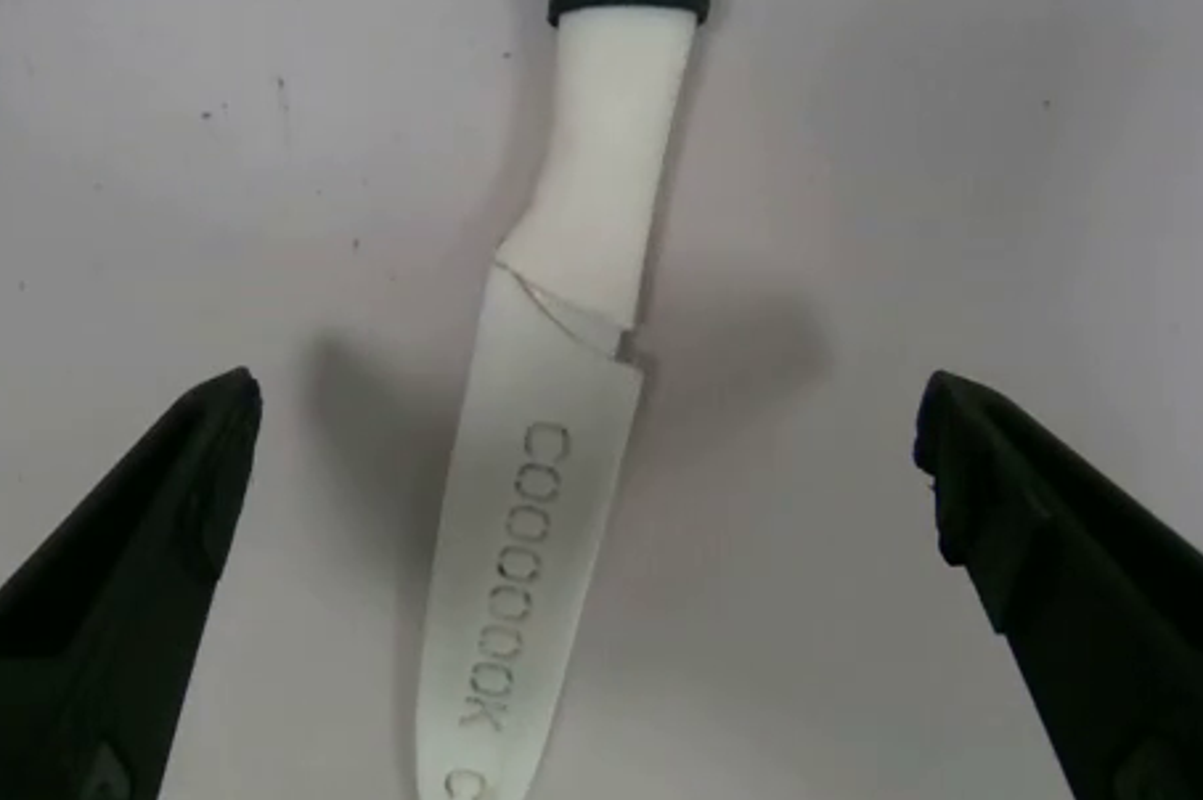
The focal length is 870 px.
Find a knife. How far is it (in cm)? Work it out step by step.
Position in the image: (552, 377)
Edges: (468, 385), (631, 419)
Span in pixels = √((631 − 468)² + (419 − 385)²) = 167 px
Real span ≈ 2.6 cm
Distance from the camera = focal length × real span / span in pixels = 870 × 2.6 / 167 = 13.5 cm
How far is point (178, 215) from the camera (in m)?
0.135
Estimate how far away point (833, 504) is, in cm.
14.5
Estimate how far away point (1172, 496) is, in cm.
14.3
